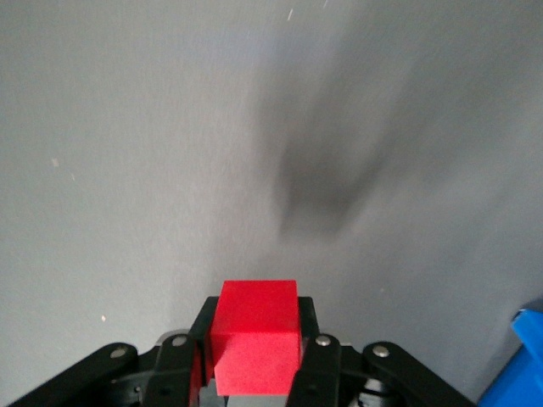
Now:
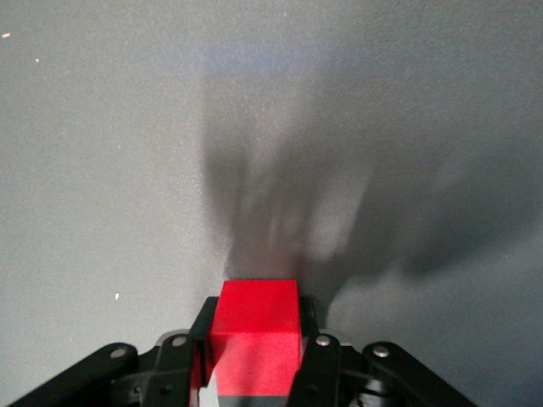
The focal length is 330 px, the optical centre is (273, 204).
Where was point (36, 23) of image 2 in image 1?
[75, 162]
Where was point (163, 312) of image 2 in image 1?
[135, 330]
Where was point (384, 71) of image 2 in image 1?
[273, 208]
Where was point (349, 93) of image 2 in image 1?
[255, 217]
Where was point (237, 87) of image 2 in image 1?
[193, 207]
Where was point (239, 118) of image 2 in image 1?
[194, 222]
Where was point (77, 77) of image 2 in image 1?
[96, 191]
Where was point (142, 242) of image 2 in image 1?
[125, 285]
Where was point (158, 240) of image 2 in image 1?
[137, 284]
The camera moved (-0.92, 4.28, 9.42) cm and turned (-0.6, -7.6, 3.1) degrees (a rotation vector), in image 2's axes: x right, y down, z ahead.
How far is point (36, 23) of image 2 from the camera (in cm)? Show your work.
In image 1: (75, 162)
Lens distortion: small
Corrected for the turn = (75, 162) rotated by (0.6, 7.6, -3.1) degrees = (128, 170)
Disparity in y = 170 - 23 = 147 px
Pixels from centre = 170 - 204 = -34 px
Depth = (focal length * move down - pixels from centre * move ahead) / disparity = (330 * 4.28 - (-34) * 9.42) / 147 = (1412.4 - (-320.28)) / 147 = 1732.68 / 147 = 11.8 cm
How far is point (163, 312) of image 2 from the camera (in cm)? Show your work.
In image 1: (135, 330)
Lens distortion: small
Corrected for the turn = (135, 330) rotated by (0.6, 7.6, -3.1) degrees = (191, 327)
Disparity in x = 191 - 163 = 28 px
Pixels from centre = 191 - 273 = -82 px
Depth = (focal length * move right - pixels from centre * move ahead) / disparity = (330 * (-0.92) - (-82) * 9.42) / 28 = (-303.6 - (-772.44)) / 28 = 468.84 / 28 = 16.7 cm
